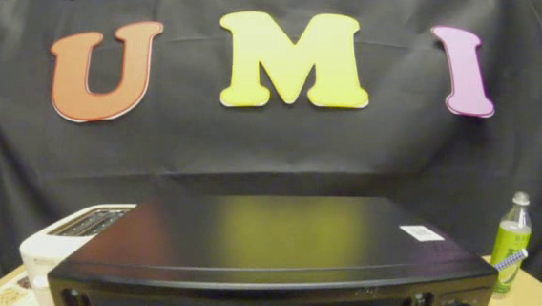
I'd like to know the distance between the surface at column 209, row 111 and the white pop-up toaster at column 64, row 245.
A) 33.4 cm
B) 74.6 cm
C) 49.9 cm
C

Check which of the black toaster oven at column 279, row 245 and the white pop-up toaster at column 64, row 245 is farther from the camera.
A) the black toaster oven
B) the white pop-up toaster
B

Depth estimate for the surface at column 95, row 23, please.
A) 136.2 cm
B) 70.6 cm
B

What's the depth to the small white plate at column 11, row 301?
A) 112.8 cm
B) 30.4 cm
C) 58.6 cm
B

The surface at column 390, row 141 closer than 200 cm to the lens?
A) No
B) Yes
B

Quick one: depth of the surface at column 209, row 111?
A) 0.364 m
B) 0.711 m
B

